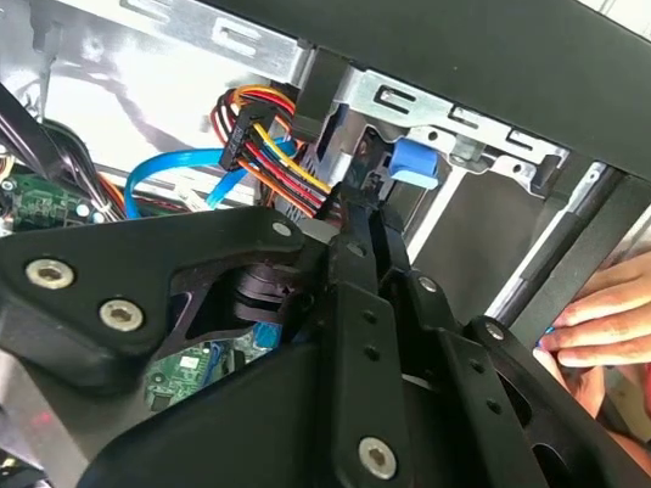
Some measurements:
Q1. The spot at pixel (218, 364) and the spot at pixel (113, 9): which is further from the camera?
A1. That would be the spot at pixel (218, 364).

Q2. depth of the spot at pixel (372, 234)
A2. Roughly 6 in from the viewpoint.

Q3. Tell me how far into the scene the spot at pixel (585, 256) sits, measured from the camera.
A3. Roughly 7 in.

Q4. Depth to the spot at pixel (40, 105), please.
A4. Somewhere near 9 in.

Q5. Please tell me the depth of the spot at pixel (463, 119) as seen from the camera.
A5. The depth is 6 in.

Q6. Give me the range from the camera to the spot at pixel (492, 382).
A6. 3 in, roughly.

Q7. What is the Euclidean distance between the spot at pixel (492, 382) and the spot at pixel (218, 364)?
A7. 12 in or so.

